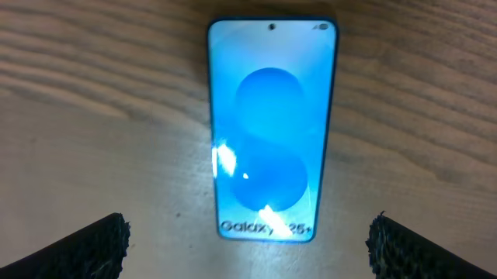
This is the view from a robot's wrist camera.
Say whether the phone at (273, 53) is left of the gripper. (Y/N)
N.

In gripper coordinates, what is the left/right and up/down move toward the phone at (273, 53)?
Go 1.4 cm right and 5.3 cm up.

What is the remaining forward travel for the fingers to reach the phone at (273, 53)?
Estimated 8.3 cm.

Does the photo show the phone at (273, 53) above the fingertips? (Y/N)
Y.

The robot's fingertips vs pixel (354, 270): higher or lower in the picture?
In the picture, the robot's fingertips appear higher than pixel (354, 270).

